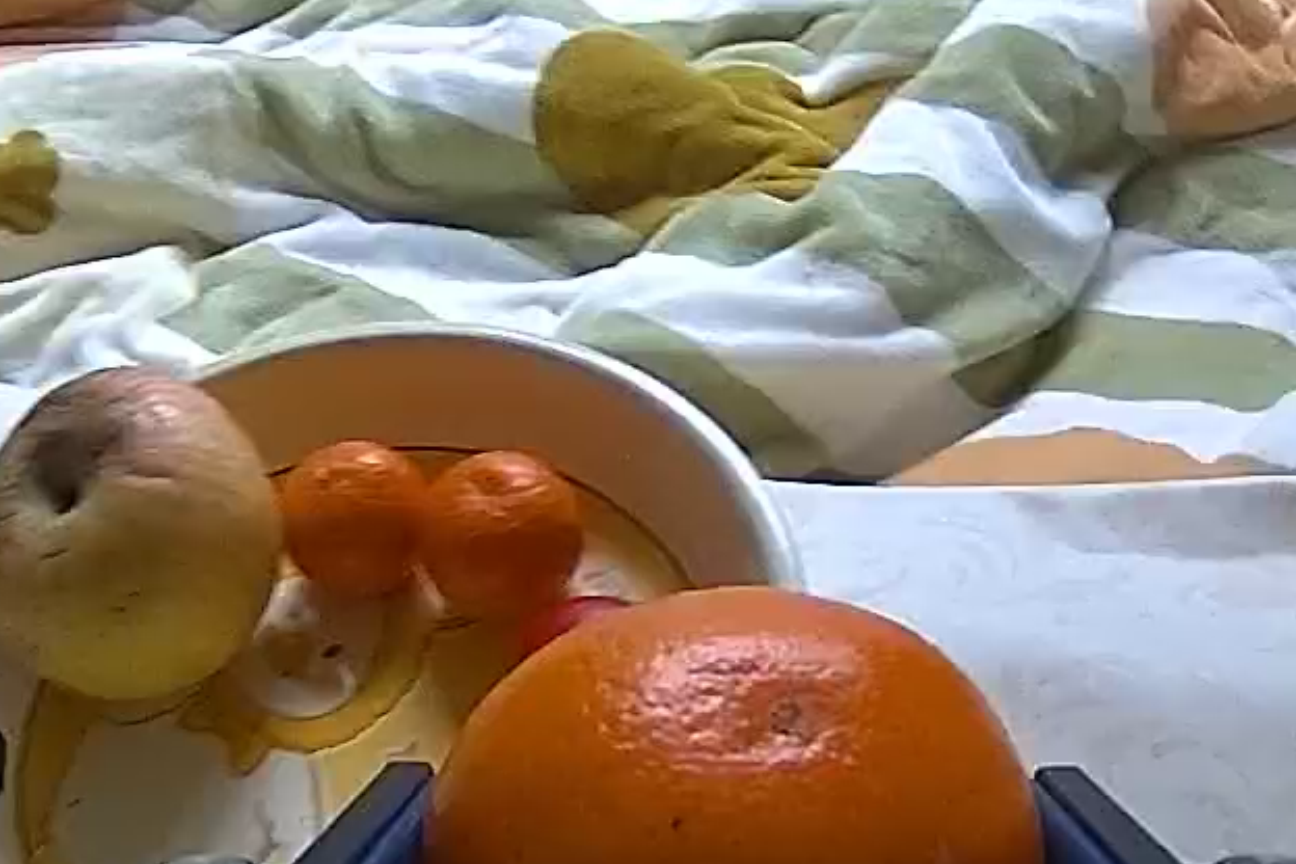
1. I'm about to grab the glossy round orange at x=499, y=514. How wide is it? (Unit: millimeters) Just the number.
35
